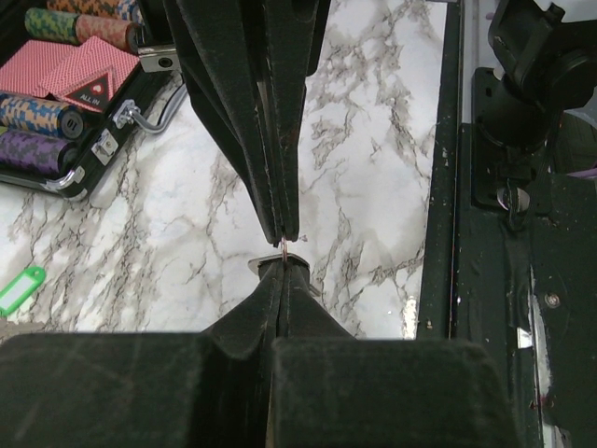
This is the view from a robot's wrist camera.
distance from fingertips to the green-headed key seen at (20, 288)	29.0 cm
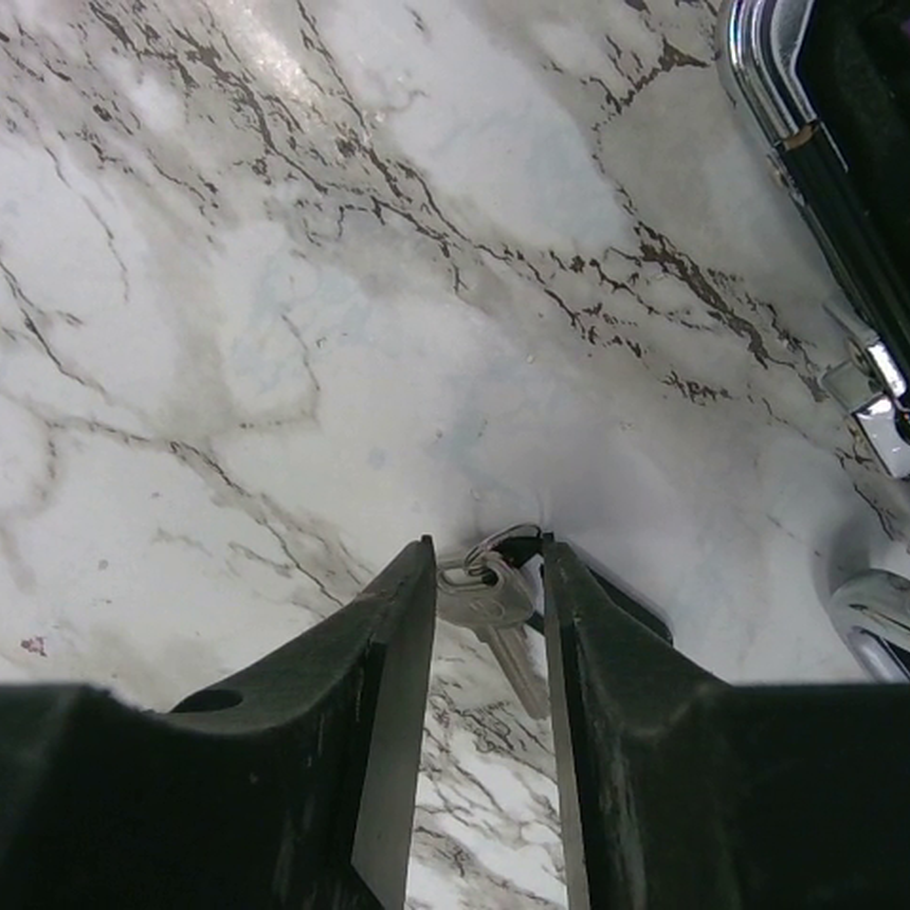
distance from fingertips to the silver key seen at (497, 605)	2.0 cm
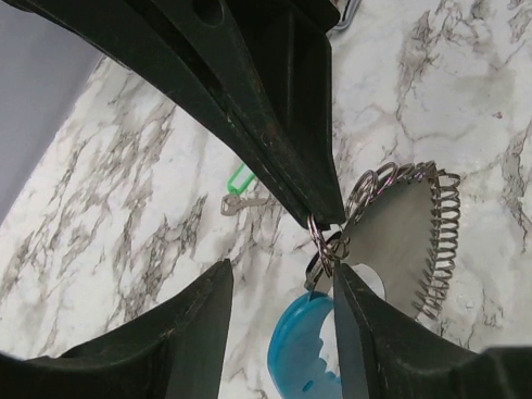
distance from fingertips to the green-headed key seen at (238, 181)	31.9 cm
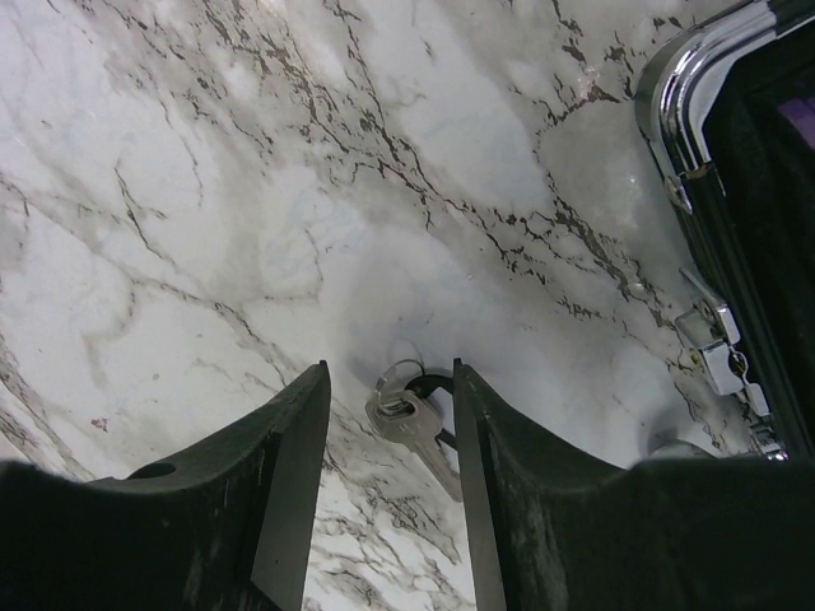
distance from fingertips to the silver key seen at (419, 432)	3.1 cm
